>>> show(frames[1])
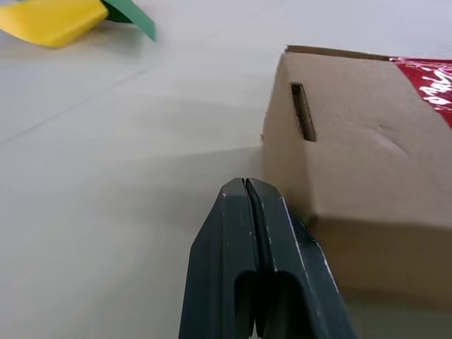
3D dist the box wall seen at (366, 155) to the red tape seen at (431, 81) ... 0.068 m.
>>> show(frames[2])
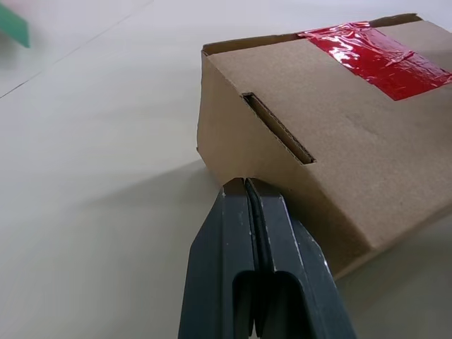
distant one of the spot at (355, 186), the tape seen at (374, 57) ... The tape seen at (374, 57).
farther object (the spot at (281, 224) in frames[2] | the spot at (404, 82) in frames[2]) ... The spot at (404, 82) in frames[2].
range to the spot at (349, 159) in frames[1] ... 0.080 m.
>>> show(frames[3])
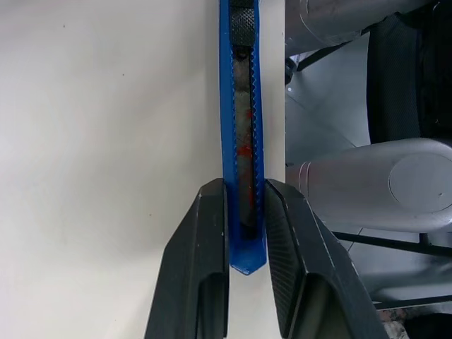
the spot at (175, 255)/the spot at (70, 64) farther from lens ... The spot at (70, 64).
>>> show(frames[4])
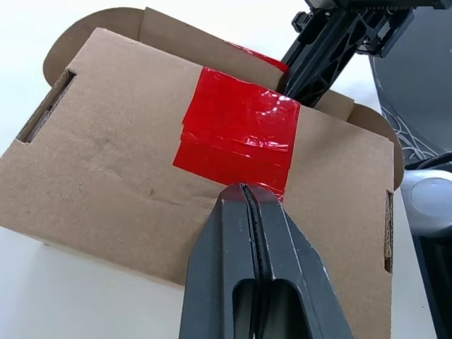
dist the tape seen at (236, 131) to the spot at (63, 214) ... 0.070 m.
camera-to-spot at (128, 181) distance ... 0.097 m.
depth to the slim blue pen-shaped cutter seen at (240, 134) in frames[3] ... 0.100 m.
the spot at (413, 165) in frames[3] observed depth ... 0.259 m.
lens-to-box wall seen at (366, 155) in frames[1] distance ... 0.082 m.
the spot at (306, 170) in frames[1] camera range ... 0.078 m.
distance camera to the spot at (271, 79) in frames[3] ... 0.117 m.
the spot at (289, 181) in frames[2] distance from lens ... 0.085 m.
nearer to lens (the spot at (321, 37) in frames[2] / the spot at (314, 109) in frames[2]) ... The spot at (314, 109) in frames[2].
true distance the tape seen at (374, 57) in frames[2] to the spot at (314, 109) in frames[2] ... 0.056 m.
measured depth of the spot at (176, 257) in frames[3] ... 0.064 m.
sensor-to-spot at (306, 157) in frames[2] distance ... 0.083 m.
